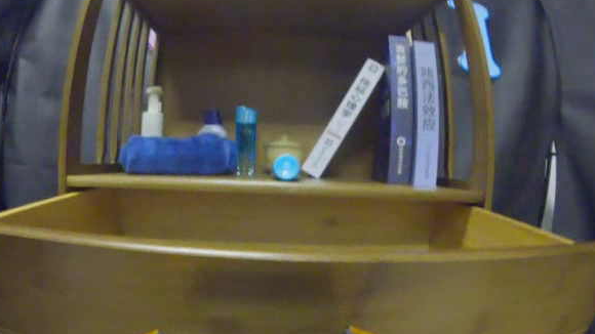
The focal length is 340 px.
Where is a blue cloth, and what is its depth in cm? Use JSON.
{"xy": [200, 155], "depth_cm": 47.2}
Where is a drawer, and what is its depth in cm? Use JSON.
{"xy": [245, 273], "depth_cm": 14.7}
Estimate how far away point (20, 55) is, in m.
0.600
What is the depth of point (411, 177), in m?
0.450
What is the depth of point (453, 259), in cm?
14.3
